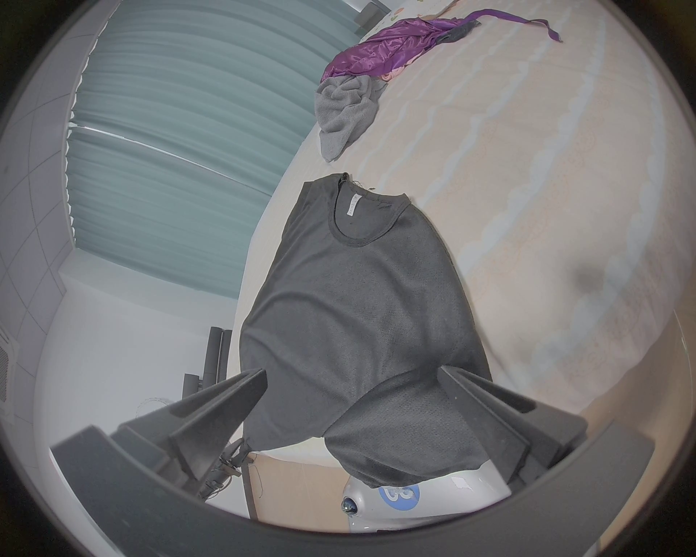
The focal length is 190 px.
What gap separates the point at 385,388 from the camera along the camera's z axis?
13.2 cm

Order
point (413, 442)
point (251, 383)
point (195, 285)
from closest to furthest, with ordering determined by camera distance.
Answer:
point (251, 383) → point (413, 442) → point (195, 285)

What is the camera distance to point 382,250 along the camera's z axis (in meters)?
0.186

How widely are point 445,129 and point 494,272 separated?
171mm

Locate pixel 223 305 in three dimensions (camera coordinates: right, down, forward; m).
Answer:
(-1.740, 0.377, 2.320)

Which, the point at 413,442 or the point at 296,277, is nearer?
the point at 413,442

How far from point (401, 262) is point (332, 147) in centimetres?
35.1

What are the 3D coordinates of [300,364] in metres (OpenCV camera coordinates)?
(-0.068, 0.123, 0.249)

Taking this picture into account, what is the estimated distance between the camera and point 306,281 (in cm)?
30.2

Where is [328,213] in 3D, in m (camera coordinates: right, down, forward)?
(-0.034, -0.113, 0.313)

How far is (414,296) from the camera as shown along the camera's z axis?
0.469ft

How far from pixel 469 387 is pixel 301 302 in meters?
0.262

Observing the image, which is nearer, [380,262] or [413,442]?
[413,442]

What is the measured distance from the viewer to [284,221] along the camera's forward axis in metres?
0.574

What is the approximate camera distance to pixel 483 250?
0.110 metres

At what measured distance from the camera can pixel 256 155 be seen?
1.284 metres

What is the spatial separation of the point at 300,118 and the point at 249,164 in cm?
55.9

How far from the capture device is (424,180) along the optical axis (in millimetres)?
169

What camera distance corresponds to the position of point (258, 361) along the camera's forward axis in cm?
38.3

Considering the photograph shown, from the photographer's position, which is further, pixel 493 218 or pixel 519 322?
pixel 493 218

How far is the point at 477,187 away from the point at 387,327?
0.137 metres

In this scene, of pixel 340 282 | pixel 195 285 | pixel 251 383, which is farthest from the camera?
pixel 195 285

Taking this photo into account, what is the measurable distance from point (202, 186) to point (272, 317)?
172.2 cm
